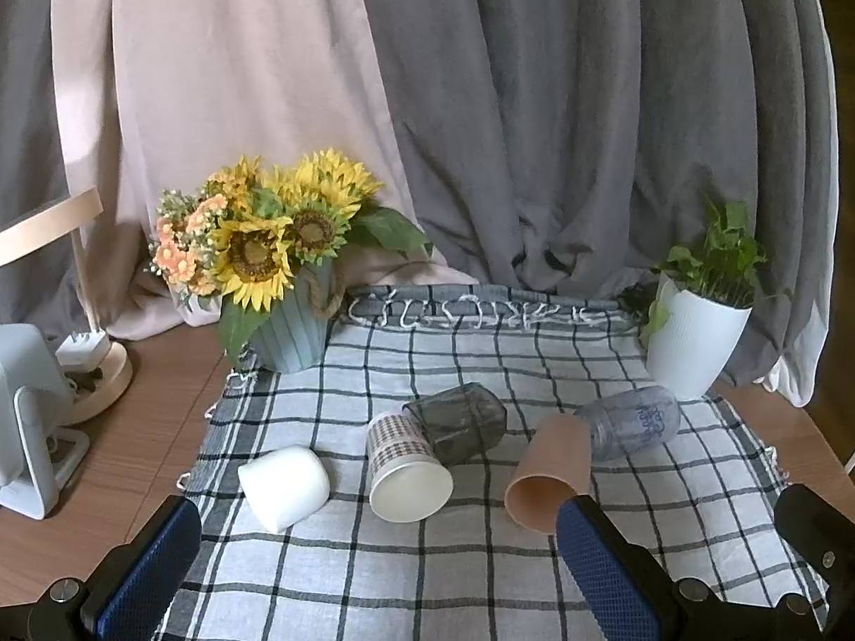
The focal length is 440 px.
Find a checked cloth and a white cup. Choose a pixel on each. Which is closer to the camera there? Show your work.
Checked cloth: at (383, 637), depth ≈ 29.1 cm
White cup: at (284, 486), depth ≈ 35.4 cm
Depths: 29.1 < 35.4
Closer to the camera: checked cloth
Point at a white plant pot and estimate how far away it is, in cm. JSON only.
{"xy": [694, 341], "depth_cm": 43.9}
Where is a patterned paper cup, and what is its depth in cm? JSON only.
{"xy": [404, 475], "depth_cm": 35.0}
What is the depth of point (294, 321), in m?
0.52
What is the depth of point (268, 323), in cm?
50.9
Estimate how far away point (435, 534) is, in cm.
36.8
